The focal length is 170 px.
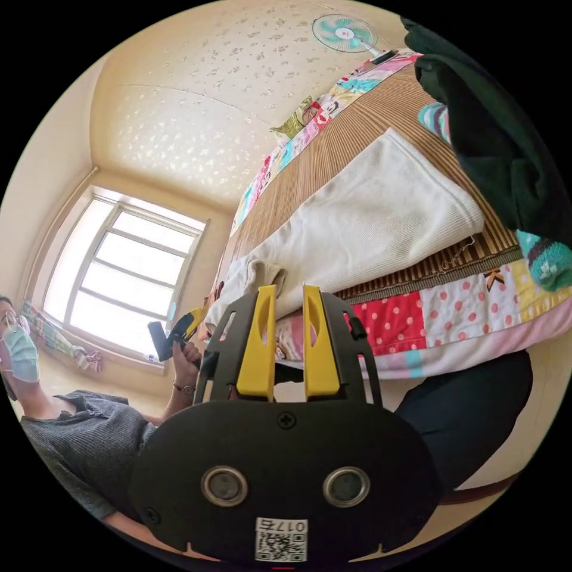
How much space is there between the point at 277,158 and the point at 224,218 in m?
1.497

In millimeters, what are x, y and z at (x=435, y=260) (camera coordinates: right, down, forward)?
(196, -42, 166)

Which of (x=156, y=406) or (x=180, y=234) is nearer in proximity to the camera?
(x=156, y=406)

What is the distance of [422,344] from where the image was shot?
0.161 meters

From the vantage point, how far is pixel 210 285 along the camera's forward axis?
6.824 ft

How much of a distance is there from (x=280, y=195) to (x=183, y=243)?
2.147 metres

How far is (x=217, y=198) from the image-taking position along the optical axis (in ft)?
6.985

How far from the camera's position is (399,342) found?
18.5 centimetres

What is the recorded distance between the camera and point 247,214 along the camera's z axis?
4.322 feet

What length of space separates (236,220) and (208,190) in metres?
0.924

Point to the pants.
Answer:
(369, 226)

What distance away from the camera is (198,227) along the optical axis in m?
2.270

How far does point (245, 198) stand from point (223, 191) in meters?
0.631

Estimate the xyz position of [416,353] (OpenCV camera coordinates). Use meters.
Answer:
(0.165, 0.076, 0.165)

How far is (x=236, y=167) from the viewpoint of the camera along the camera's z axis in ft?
5.432

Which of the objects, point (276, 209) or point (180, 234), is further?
point (180, 234)

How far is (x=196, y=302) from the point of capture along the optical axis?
194.1cm
